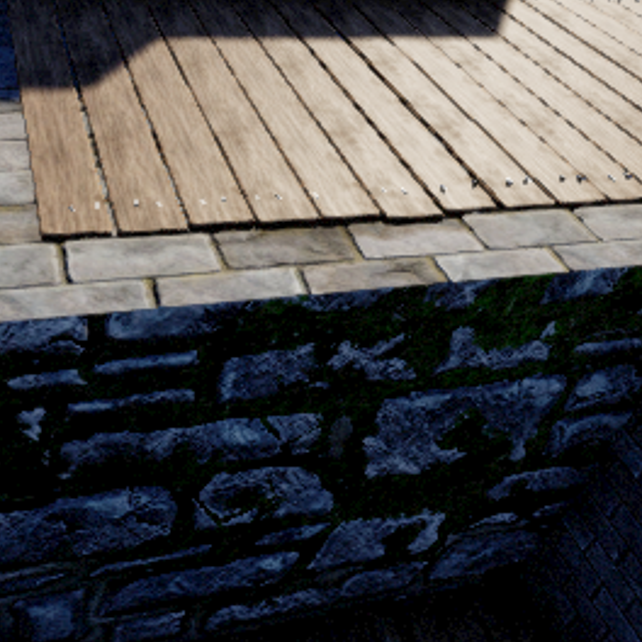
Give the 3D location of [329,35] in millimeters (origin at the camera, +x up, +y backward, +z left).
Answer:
(1976, -5228, -38)

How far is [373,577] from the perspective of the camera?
16.8ft

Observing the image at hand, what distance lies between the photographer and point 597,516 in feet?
16.9

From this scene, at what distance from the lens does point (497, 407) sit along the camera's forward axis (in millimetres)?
4236

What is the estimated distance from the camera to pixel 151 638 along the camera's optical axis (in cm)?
471

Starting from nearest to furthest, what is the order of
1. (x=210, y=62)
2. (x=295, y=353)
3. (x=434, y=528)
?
(x=295, y=353)
(x=210, y=62)
(x=434, y=528)

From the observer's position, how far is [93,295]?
9.51ft

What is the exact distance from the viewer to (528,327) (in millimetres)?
3842

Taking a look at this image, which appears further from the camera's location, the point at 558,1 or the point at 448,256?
the point at 558,1

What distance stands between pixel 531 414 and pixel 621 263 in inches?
39.4

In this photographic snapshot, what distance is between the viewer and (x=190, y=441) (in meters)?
3.55

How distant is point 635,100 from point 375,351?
2.91 m

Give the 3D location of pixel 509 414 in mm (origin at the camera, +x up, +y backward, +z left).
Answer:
(-460, -4327, -946)

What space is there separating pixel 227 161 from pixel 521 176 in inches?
61.2

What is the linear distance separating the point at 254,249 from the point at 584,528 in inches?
122

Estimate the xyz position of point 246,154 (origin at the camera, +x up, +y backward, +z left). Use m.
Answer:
(0.85, -3.85, 0.39)

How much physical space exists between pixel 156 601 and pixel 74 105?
2775 millimetres

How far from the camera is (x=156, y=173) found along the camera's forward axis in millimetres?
3558

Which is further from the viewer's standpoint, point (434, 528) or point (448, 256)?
point (434, 528)

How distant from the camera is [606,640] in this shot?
5220 millimetres

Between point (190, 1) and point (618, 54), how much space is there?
3135 millimetres

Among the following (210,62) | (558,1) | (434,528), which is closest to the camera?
(210,62)

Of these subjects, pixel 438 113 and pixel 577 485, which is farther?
pixel 577 485
